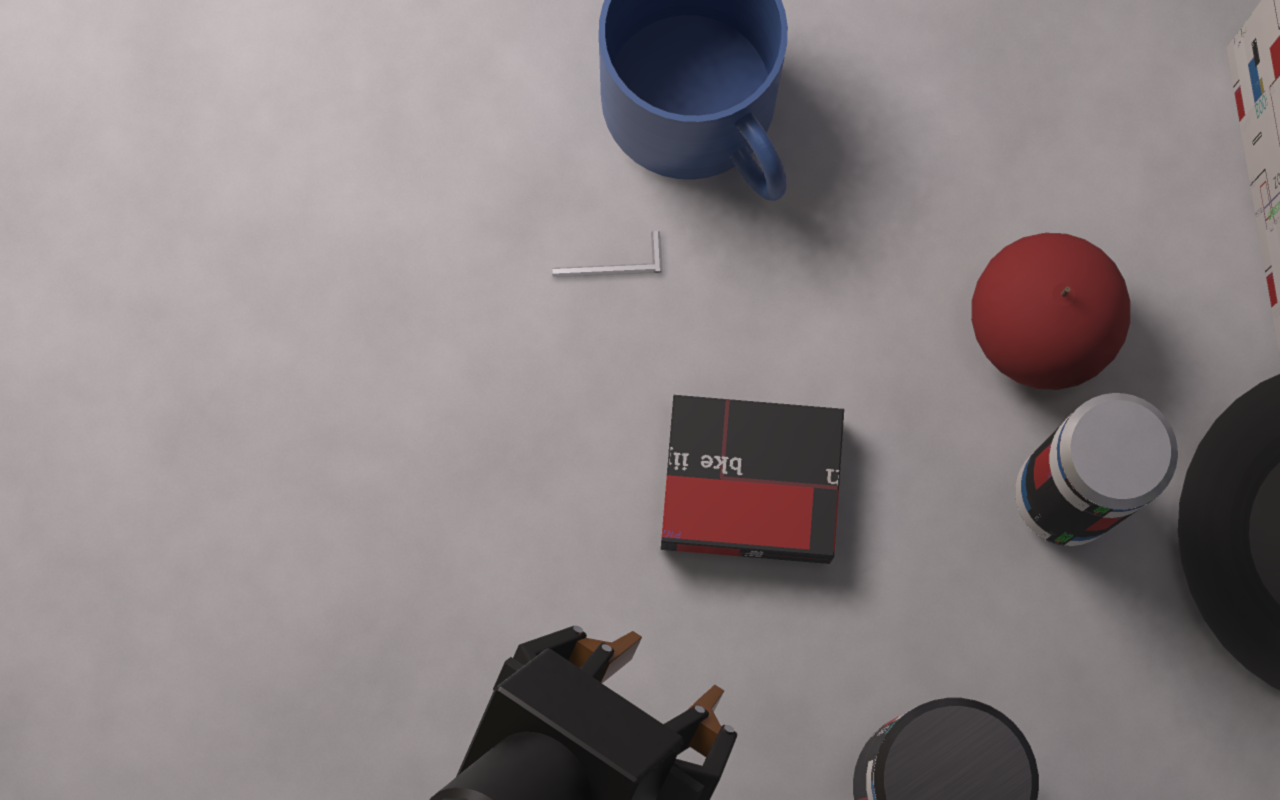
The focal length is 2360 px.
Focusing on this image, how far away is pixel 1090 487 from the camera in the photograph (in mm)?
1053

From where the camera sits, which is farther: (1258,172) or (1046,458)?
(1258,172)

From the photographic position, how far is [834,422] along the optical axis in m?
1.17

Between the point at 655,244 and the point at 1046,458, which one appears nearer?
the point at 1046,458

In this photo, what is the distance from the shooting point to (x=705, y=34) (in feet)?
4.03

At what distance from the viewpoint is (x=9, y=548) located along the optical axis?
46.47 inches

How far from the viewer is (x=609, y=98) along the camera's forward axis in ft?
3.83

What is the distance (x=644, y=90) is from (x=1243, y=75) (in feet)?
1.01

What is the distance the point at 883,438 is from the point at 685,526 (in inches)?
4.56

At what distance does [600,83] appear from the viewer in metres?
1.20

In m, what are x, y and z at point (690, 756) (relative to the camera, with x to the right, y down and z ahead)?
(0.025, 0.175, 1.162)

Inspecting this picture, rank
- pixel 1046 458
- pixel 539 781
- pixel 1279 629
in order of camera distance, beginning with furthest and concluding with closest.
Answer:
1. pixel 1279 629
2. pixel 1046 458
3. pixel 539 781

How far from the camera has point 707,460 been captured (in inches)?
45.72

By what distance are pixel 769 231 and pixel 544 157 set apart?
0.12 metres

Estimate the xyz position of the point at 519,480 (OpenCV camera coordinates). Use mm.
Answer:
(-61, 41, 1188)

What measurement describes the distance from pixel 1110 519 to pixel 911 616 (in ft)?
0.43

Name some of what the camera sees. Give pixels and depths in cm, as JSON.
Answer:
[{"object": "mug", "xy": [695, 80], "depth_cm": 122.5}, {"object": "can", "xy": [1096, 469], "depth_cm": 105.5}]

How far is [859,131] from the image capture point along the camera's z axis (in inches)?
48.18
